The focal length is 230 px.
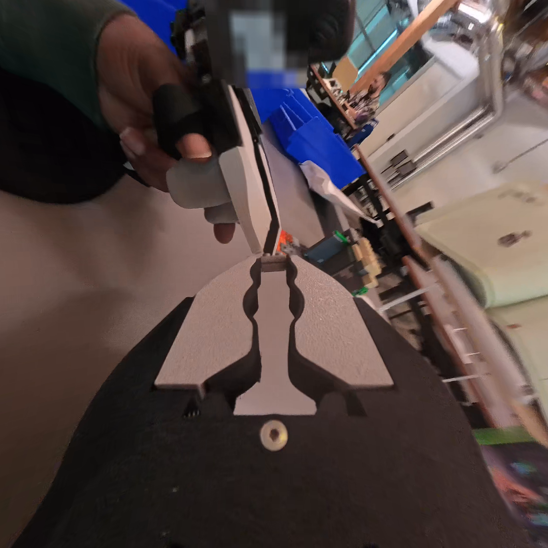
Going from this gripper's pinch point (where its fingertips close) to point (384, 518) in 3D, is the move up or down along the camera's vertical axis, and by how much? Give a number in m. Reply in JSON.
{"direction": "down", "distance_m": 0.050}

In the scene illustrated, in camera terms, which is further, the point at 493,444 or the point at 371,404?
the point at 493,444

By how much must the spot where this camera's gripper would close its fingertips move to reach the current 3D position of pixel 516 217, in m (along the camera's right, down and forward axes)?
(0.363, -0.075, 0.200)

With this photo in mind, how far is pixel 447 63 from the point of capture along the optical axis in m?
4.151

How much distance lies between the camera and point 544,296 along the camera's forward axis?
0.305 metres

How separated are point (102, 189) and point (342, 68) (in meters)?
3.587

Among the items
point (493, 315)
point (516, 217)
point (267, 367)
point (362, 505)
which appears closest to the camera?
point (362, 505)

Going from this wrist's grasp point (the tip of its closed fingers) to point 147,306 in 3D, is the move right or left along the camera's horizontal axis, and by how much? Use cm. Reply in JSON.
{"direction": "left", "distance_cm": 9.9}

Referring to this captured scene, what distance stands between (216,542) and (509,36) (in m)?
5.443

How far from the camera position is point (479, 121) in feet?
13.176

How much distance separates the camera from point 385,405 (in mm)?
58

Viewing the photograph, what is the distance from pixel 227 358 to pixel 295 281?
1.87 inches

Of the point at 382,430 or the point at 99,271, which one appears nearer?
the point at 382,430

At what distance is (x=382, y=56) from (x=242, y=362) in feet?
16.750

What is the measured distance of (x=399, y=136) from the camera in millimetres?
4476

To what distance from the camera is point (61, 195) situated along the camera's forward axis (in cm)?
16.7

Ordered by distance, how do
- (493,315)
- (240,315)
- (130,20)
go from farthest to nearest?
(493,315) > (130,20) > (240,315)

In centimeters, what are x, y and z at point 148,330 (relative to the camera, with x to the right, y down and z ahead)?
(-9.4, 4.3, 17.2)

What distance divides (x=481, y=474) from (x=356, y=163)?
0.743 m

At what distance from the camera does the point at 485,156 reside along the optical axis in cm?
395.3

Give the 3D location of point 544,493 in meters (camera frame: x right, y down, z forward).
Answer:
(0.359, 0.291, 0.306)

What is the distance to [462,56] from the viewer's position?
3995 mm

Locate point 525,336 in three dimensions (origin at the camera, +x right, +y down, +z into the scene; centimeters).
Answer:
(30.7, 7.6, 28.2)

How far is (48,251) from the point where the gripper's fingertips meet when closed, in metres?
0.150

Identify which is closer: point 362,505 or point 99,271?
point 362,505

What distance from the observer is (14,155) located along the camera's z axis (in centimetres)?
14.9

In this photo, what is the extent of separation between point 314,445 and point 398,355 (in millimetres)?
40
